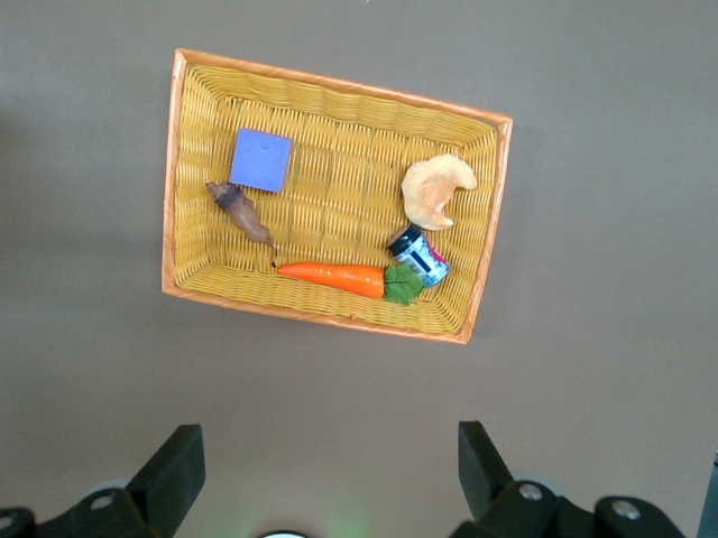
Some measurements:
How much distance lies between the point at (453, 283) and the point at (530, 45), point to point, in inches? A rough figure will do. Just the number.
13
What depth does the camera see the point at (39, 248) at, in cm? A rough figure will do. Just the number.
57
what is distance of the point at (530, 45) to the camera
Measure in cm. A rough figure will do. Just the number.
55
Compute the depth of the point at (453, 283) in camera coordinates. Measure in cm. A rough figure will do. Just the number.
59
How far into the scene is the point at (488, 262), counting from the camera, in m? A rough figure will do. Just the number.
0.55
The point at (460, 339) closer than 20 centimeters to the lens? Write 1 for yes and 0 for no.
0
